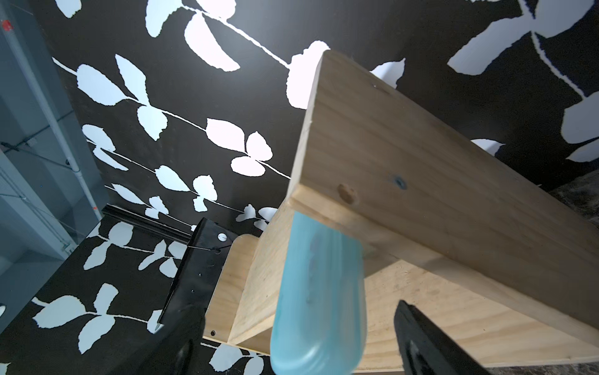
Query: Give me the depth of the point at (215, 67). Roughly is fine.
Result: 37 cm
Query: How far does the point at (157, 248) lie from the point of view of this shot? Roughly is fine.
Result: 77 cm
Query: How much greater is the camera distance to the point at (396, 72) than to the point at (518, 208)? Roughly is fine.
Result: 16 cm
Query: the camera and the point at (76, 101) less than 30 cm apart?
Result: Nope
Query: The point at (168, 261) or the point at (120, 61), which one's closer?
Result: The point at (120, 61)
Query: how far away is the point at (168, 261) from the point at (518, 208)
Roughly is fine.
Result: 91 cm
